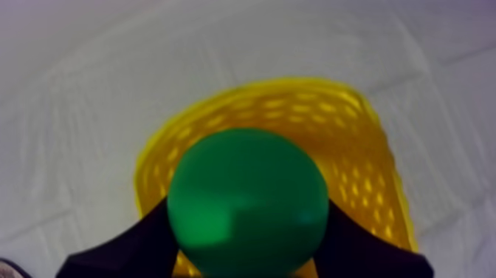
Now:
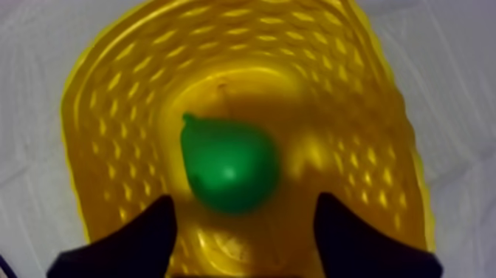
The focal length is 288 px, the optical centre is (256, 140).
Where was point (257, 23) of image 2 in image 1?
[289, 109]
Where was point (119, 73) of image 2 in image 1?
[177, 148]
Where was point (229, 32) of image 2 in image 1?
[265, 115]
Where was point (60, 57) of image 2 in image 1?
[106, 115]
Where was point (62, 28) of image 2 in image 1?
[106, 87]
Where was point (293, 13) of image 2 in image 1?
[318, 103]
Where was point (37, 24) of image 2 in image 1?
[80, 80]
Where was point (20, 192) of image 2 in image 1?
[65, 232]
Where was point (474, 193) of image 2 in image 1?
[465, 237]
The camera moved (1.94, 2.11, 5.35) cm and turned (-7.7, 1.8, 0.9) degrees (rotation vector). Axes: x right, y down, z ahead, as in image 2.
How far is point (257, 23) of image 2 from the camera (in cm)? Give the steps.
In image 1: (289, 109)
Lens distortion: too large to triangulate
Depth ≈ 18.9 cm
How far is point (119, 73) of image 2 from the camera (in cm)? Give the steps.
In image 1: (177, 148)
Lens distortion: too large to triangulate
Depth ≈ 16.9 cm
